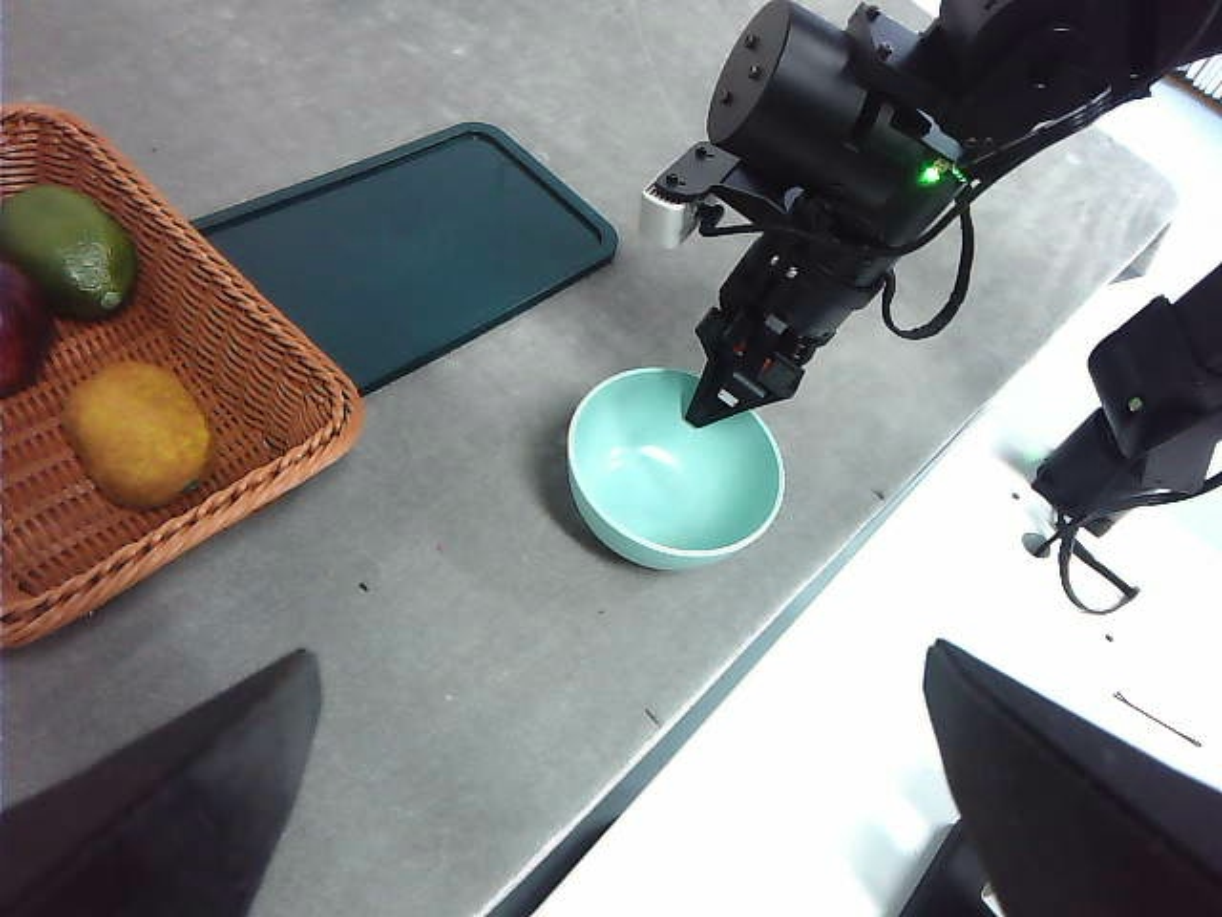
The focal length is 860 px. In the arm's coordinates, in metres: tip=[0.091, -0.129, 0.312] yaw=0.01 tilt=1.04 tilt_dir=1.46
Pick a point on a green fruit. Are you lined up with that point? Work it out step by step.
Green fruit: at (71, 251)
Spot straight below the gripper: below the picture
Offset right in the picture: about -0.240 m
Offset up in the picture: about 0.302 m
Picture right, in the arm's axes = (cos(yaw), sin(yaw)) = (cos(0.01), sin(0.01)) = (1.000, 0.010)
Picture up, in the arm's axes = (-sin(yaw), cos(yaw)) = (-0.010, 1.000)
Move = offset right * picture right + offset up * picture up = -0.240 * (1.000, 0.010) + 0.302 * (-0.010, 1.000) = (-0.243, 0.300) m
Target = tip + move = (0.091, -0.129) + (-0.243, 0.300) = (-0.152, 0.171) m
Distance to move = sqrt((-0.243)^2 + 0.300^2) = 0.386 m
Lined up (within 0.02 m)? 0.386 >= 0.02, so no
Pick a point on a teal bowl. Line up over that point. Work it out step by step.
Teal bowl: at (673, 469)
Spot straight below the gripper: below the picture
Offset right in the picture: about 0.086 m
Offset up in the picture: about 0.261 m
Picture right, in the arm's axes = (cos(yaw), sin(yaw)) = (cos(0.01), sin(0.01)) = (1.000, 0.010)
Picture up, in the arm's axes = (-sin(yaw), cos(yaw)) = (-0.010, 1.000)
Move = offset right * picture right + offset up * picture up = 0.086 * (1.000, 0.010) + 0.261 * (-0.010, 1.000) = (0.083, 0.262) m
Target = tip + move = (0.091, -0.129) + (0.083, 0.262) = (0.174, 0.133) m
Distance to move = sqrt(0.083^2 + 0.262^2) = 0.275 m
Already lined up (within 0.02 m)? 0.275 >= 0.02, so no
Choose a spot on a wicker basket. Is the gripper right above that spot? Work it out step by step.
Wicker basket: at (251, 383)
Spot straight below the gripper: below the picture
Offset right in the picture: about -0.147 m
Offset up in the picture: about 0.259 m
Picture right, in the arm's axes = (cos(yaw), sin(yaw)) = (cos(0.01), sin(0.01)) = (1.000, 0.010)
Picture up, in the arm's axes = (-sin(yaw), cos(yaw)) = (-0.010, 1.000)
Move = offset right * picture right + offset up * picture up = -0.147 * (1.000, 0.010) + 0.259 * (-0.010, 1.000) = (-0.150, 0.258) m
Target = tip + move = (0.091, -0.129) + (-0.150, 0.258) = (-0.059, 0.129) m
Distance to move = sqrt((-0.150)^2 + 0.258^2) = 0.298 m
Lined up (within 0.02 m)? 0.298 >= 0.02, so no
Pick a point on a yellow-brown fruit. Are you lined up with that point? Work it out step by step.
Yellow-brown fruit: at (140, 432)
Spot straight below the gripper: below the picture
Offset right in the picture: about -0.178 m
Offset up in the picture: about 0.202 m
Picture right, in the arm's axes = (cos(yaw), sin(yaw)) = (cos(0.01), sin(0.01)) = (1.000, 0.010)
Picture up, in the arm's axes = (-sin(yaw), cos(yaw)) = (-0.010, 1.000)
Move = offset right * picture right + offset up * picture up = -0.178 * (1.000, 0.010) + 0.202 * (-0.010, 1.000) = (-0.180, 0.200) m
Target = tip + move = (0.091, -0.129) + (-0.180, 0.200) = (-0.089, 0.071) m
Distance to move = sqrt((-0.180)^2 + 0.200^2) = 0.269 m
Lined up (within 0.02 m)? 0.269 >= 0.02, so no
